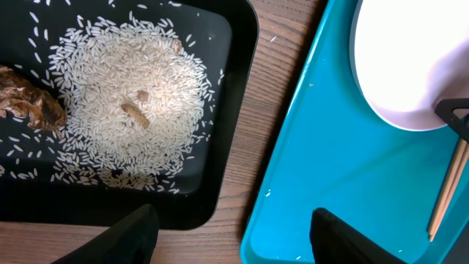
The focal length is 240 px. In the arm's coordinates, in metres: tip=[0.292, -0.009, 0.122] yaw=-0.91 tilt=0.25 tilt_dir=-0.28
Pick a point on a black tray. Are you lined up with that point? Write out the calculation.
Black tray: at (39, 201)
Spot straight below the gripper: (205, 127)
Offset right in the image ≈ -0.139 m
Offset up in the image ≈ -0.054 m
Image right, in the arm's axes = (cos(yaw), sin(yaw)) = (cos(-0.91), sin(-0.91)) = (0.614, -0.790)
Image up, in the arm's axes = (-sin(yaw), cos(yaw)) = (0.790, 0.614)
Move = offset right × image right + offset up × image up = -0.139 × (0.614, -0.790) + (-0.054) × (0.790, 0.614) = (-0.128, 0.077) m
New position = tip + move = (0.292, -0.009) + (-0.128, 0.077) = (0.164, 0.068) m
Distance to move = √((-0.128)² + 0.077²) = 0.149 m
Lined up (within 0.02 m)? 0.149 ≥ 0.02, so no
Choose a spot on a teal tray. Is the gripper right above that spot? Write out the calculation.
Teal tray: at (355, 167)
Spot straight below the gripper: (205, 127)
Offset right in the image ≈ 0.169 m
Offset up in the image ≈ -0.057 m
Image right, in the arm's axes = (cos(yaw), sin(yaw)) = (cos(-0.91), sin(-0.91)) = (0.614, -0.790)
Image up, in the arm's axes = (-sin(yaw), cos(yaw)) = (0.790, 0.614)
Move = offset right × image right + offset up × image up = 0.169 × (0.614, -0.790) + (-0.057) × (0.790, 0.614) = (0.059, -0.169) m
New position = tip + move = (0.292, -0.009) + (0.059, -0.169) = (0.351, -0.178) m
Distance to move = √(0.059² + (-0.169)²) = 0.179 m
Lined up (within 0.02 m)? 0.179 ≥ 0.02, so no
